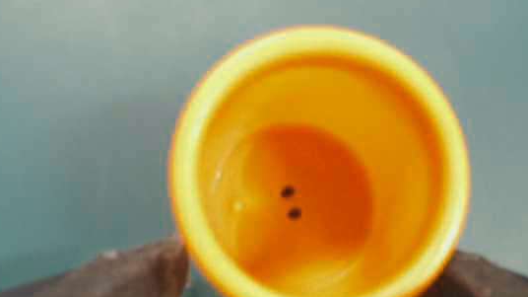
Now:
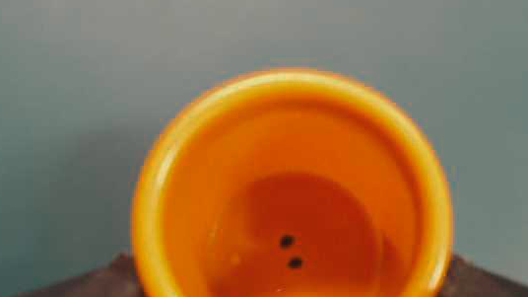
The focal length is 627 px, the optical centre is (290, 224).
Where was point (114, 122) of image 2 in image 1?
[2, 71]
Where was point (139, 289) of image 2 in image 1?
on the gripper
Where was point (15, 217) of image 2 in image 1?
out of view
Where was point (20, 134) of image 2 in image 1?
out of view
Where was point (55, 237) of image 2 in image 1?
out of view
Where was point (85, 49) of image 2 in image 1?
out of view
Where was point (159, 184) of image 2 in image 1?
moved
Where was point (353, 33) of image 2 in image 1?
out of view
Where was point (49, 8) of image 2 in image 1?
out of view
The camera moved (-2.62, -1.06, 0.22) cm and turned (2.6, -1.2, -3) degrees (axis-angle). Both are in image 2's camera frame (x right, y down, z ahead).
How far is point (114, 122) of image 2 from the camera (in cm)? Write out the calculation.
Match in image 1: (2, 71)
Lens distortion: small
Without the rotation = (2, 71) rotated by (-2.6, 1.2, 3) degrees = (28, 88)
Shift in x = 28 - 114 = -86 px
Pixels from centre = 28 - 290 = -262 px
Depth = (focal length · move right - pixels from centre · move ahead) / shift = (627 · (-2.62) - (-262) · 0.22) / (-86) = (-1642.74 - (-57.64)) / (-86) = -1585.1 / (-86) = 18.4 cm
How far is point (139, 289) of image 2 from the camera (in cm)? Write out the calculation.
Match in image 1: it moves with the camera, so can't triangulate
Depth ≈ 10.5 cm
